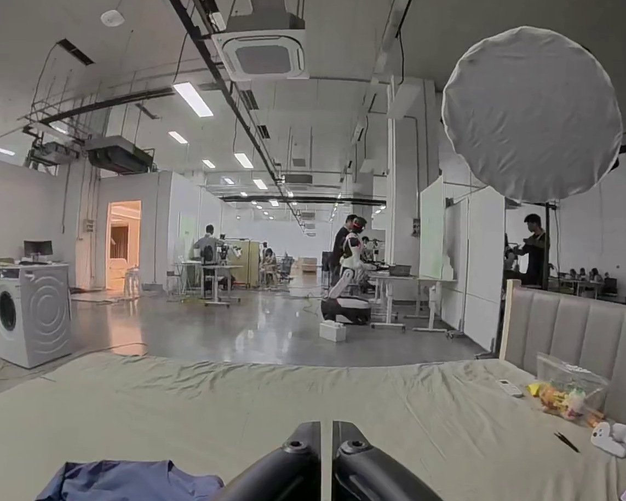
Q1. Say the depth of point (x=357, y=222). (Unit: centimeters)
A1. 449.2cm

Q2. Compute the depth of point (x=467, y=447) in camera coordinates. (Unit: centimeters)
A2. 59.3cm

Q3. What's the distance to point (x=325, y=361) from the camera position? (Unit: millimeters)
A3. 2721mm

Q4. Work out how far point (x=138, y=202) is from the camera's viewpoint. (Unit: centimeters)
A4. 688.9cm

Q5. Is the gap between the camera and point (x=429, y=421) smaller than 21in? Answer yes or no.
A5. No

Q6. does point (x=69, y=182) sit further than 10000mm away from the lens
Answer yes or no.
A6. No

